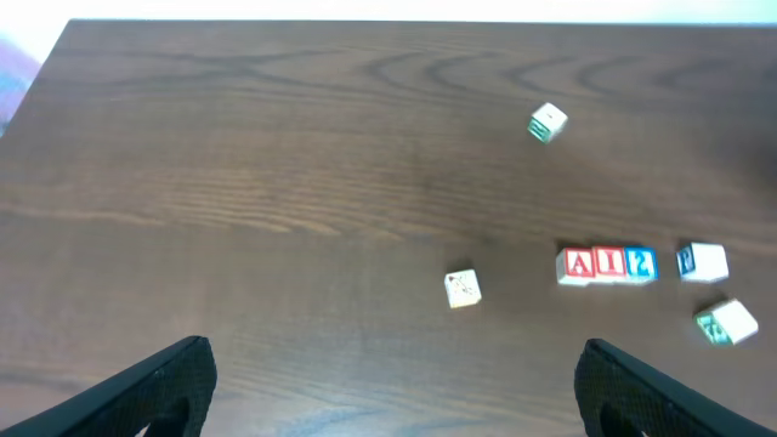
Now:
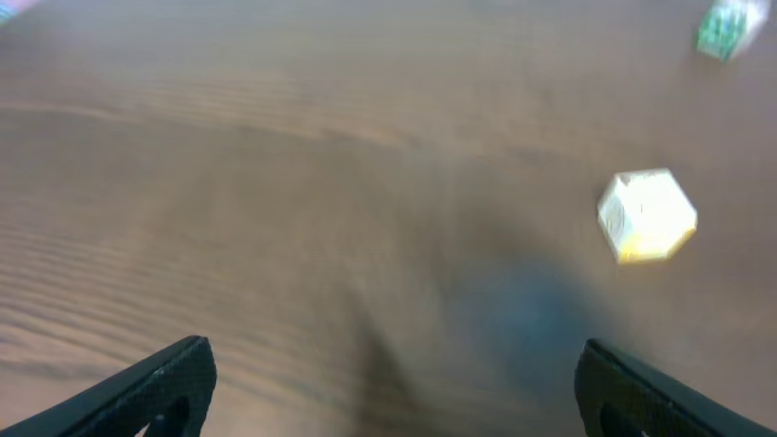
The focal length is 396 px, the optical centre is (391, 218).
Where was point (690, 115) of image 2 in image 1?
[511, 196]
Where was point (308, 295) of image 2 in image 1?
[297, 342]
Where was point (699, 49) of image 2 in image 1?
[530, 132]
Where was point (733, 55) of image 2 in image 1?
[549, 137]
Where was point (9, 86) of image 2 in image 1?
[54, 196]
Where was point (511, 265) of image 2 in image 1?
[399, 314]
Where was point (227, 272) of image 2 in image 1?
[251, 333]
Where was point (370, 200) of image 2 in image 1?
[322, 279]
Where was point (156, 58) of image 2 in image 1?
[154, 159]
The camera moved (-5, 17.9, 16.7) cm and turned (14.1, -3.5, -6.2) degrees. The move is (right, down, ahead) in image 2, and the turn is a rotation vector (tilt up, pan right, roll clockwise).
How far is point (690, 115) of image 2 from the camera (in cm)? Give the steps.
Same point in image 1: (511, 196)
Lens distortion: small
With the camera's turn undone = (511, 196) rotated by (-14.1, 3.5, 6.2) degrees = (537, 310)
Disparity in y = 310 − 115 = 195 px
Pixels from centre = 310 − 218 = 92 px
Depth = (focal length × move down − pixels from centre × move ahead) ÷ disparity = (396 × 17.9 − 92 × 16.7) ÷ 195 = (7088.4 − 1536.4) ÷ 195 = 5552 ÷ 195 = 28.5 cm
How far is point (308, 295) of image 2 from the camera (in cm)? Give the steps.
Same point in image 1: (297, 342)
Lens distortion: small
With the camera's turn undone = (297, 342) rotated by (-14.1, 3.5, 6.2) degrees = (293, 446)
Disparity in y = 446 − 295 = 151 px
Pixels from centre = 446 − 218 = 228 px
Depth = (focal length × move down − pixels from centre × move ahead) ÷ disparity = (396 × 17.9 − 228 × 16.7) ÷ 151 = (7088.4 − 3807.6) ÷ 151 = 3280.8 ÷ 151 = 21.7 cm
